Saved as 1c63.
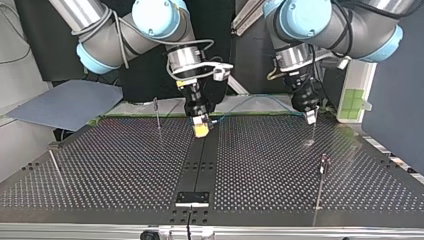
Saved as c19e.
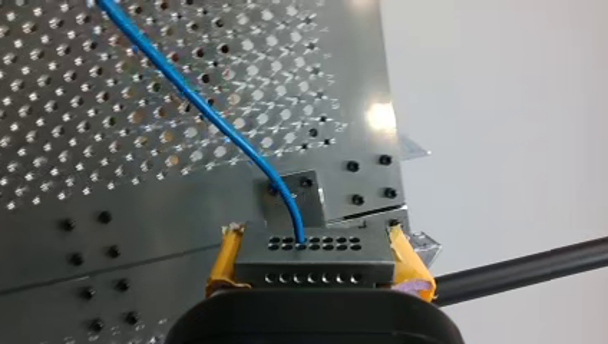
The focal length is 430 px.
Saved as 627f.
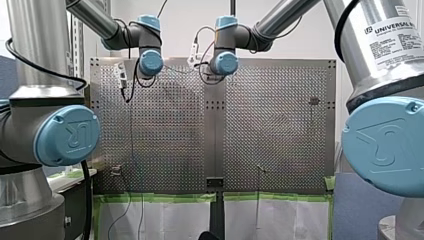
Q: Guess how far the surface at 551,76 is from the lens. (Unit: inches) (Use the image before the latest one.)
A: 16.2
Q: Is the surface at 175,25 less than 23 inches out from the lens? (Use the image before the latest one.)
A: yes
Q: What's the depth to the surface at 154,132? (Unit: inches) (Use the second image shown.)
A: 13.9
